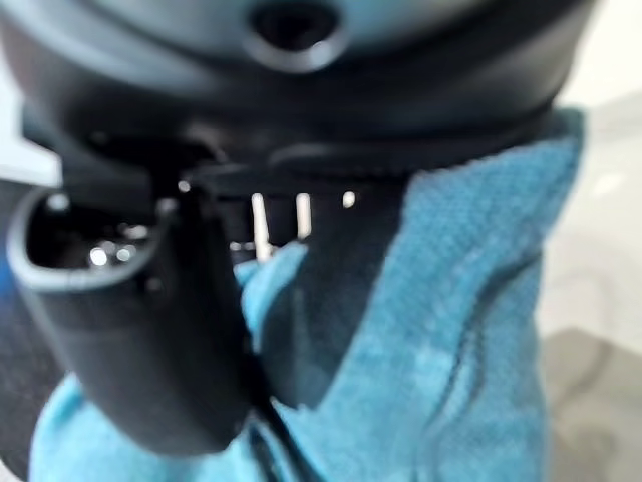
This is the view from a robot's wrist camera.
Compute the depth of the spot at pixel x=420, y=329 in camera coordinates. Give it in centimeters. About 7.7 cm from the camera.
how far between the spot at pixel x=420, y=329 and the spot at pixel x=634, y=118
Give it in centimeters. Best guess: 28.2 cm.
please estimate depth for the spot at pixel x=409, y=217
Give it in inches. 2.9 in, roughly.
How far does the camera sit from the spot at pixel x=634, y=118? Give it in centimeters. It's 22.2 cm away.
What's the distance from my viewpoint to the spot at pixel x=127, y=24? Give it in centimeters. Somewhere near 4.1 cm.
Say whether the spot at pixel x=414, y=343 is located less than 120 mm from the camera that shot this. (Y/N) Y.
